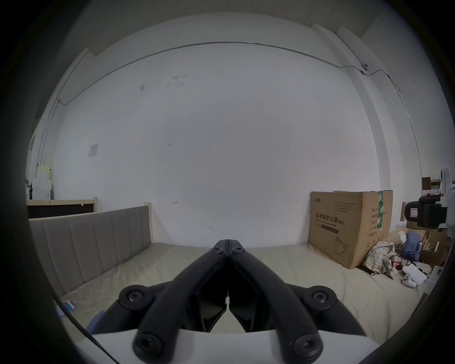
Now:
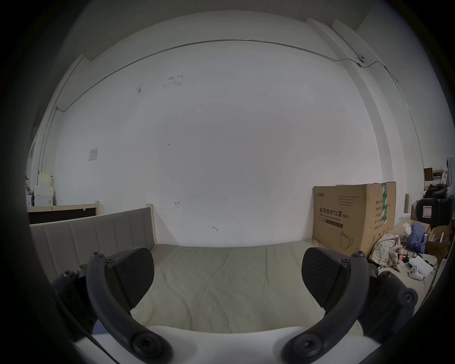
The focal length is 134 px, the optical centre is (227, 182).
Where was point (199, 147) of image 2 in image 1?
[200, 148]
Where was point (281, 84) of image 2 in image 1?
[284, 89]
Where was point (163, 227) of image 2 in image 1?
[160, 226]
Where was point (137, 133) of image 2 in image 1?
[138, 131]
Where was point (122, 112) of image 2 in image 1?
[124, 109]
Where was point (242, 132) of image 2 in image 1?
[242, 135]
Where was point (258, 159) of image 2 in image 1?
[257, 162]
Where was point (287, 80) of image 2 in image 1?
[290, 85]
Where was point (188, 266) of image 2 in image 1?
[185, 265]
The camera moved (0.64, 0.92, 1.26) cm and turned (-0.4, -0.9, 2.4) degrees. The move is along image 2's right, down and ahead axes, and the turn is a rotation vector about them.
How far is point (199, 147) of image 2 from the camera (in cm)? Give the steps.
In image 1: (200, 148)
Lens distortion: small
Without the rotation = (200, 148) rotated by (0.4, 0.9, -2.4) degrees = (201, 148)
Parallax in x = 201 - 199 = 2 px, too small to triangulate
Estimated depth ≈ 116.3 cm
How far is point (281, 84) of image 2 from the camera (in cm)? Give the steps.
In image 1: (284, 89)
Lens distortion: too large to triangulate
Estimated depth ≈ 117.0 cm
